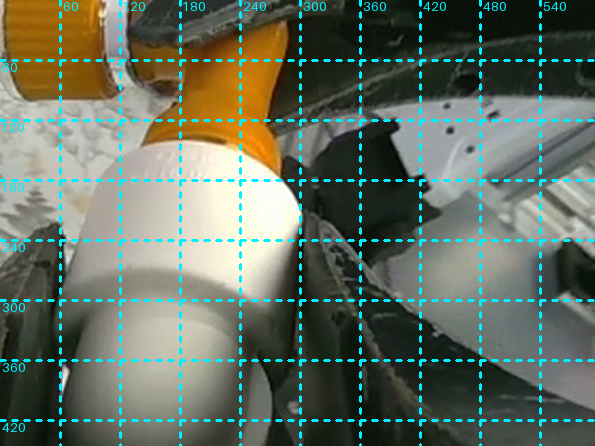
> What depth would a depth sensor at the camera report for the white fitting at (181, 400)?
Roughly 10.8 cm
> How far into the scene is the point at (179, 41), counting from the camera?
Roughly 16.5 cm
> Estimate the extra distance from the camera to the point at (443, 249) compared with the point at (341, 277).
Roughly 72.9 cm
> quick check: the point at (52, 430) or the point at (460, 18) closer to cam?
The point at (52, 430)
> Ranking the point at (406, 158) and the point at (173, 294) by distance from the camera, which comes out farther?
The point at (406, 158)
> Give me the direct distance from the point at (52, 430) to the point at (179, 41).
Roughly 8.7 cm
